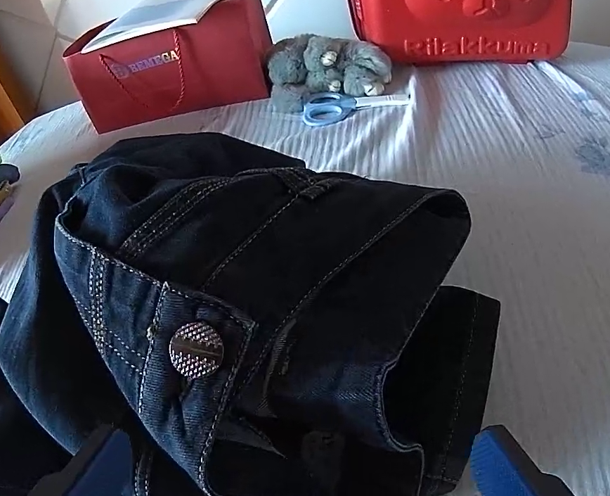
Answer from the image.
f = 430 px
Q1. distance camera the spot at (528, 210)
Give it in mm.
A1. 339

Q2. Give me the depth of the spot at (119, 124). Give it in mm.
A2. 573

Q3. Report the depth value at the spot at (194, 233). Give it in mm.
A3. 162

Q4. Tell me which of the spot at (552, 65) and the spot at (102, 183) is more distant from the lens.
A4. spot at (552, 65)

Q5. Guess how far the spot at (431, 16) is from the lens. Give it in mm.
A5. 455

Q6. Could you check if the spot at (160, 65) is closer to the camera than 890 millimeters?
A6. Yes

Q7. Work out how far the spot at (528, 210) is from the spot at (119, 124). Give it in mm.
A7. 536

